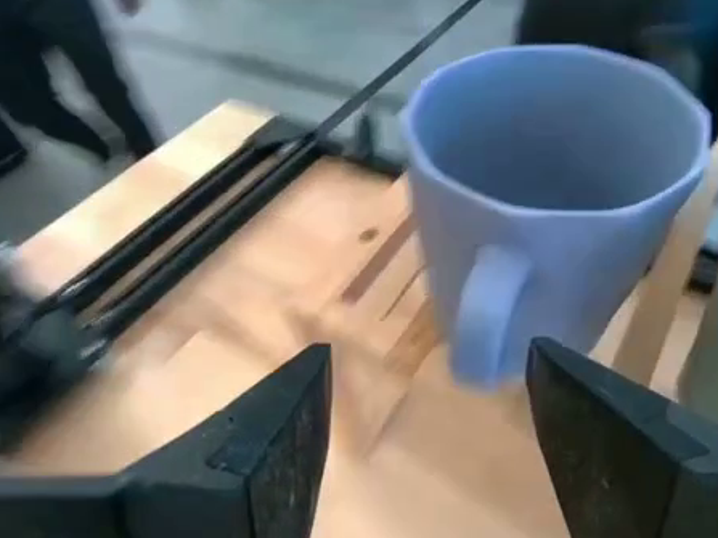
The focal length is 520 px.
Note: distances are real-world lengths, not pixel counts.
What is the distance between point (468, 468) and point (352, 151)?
0.35m

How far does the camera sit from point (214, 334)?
44.8 centimetres

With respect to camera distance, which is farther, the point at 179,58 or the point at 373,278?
the point at 179,58

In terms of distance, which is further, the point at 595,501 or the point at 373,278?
the point at 373,278

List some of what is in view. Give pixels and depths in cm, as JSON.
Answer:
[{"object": "lavender mug", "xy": [551, 164], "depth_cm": 20.4}]

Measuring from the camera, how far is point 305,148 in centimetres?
58.1

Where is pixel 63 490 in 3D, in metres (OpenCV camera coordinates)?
(-0.020, 0.015, 0.035)

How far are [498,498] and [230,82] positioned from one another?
243.7 cm

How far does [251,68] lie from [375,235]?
2.49 metres

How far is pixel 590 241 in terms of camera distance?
14.4 cm

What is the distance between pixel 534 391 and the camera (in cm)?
10.2

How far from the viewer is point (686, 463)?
59mm

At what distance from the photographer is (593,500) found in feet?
0.26

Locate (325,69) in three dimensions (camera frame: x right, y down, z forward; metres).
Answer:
(-0.153, -0.916, 2.421)

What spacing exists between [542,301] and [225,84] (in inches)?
99.16

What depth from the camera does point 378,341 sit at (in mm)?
218

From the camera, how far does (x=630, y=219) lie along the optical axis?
0.14 meters

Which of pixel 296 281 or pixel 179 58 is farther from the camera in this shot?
pixel 179 58
